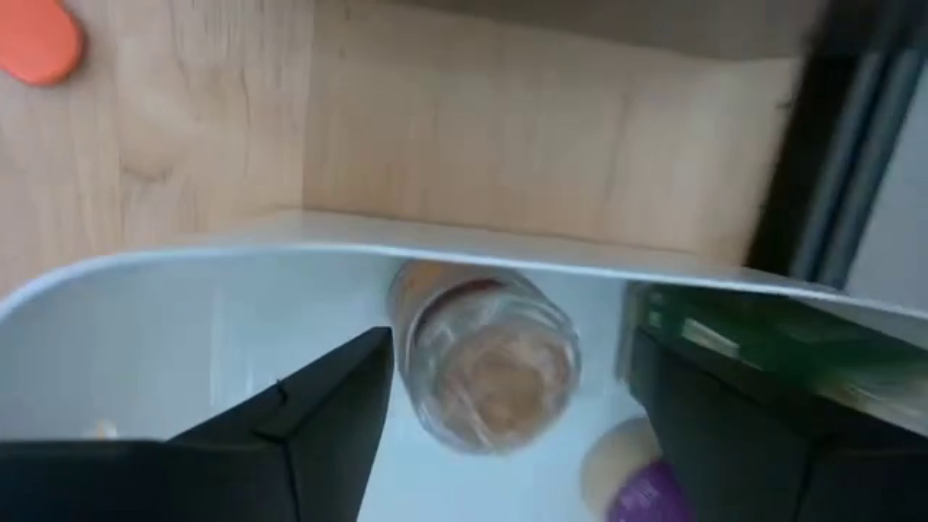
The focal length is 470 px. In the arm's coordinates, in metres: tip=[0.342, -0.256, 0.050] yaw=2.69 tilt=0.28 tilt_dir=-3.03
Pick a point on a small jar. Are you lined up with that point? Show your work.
Small jar: at (486, 355)
Spot straight below the gripper: (511, 342)
Error right in the picture ≈ -0.009 m
Error up in the picture ≈ 0.002 m
Picture right, in the arm's axes = (cos(yaw), sin(yaw)) = (cos(2.69), sin(2.69)) = (-0.900, 0.436)
Picture up, in the arm's axes = (-sin(yaw), cos(yaw)) = (-0.436, -0.900)
Move = error right · picture right + error up · picture up = -0.009 · (-0.900, 0.436) + 0.002 · (-0.436, -0.900) = (0.007, -0.006) m
New position = tip + move = (0.342, -0.256) + (0.007, -0.006) = (0.349, -0.262) m
Distance to move = √(0.007² + (-0.006)²) = 0.009 m
Lined up (within 0.02 m)? 0.009 < 0.02, so yes
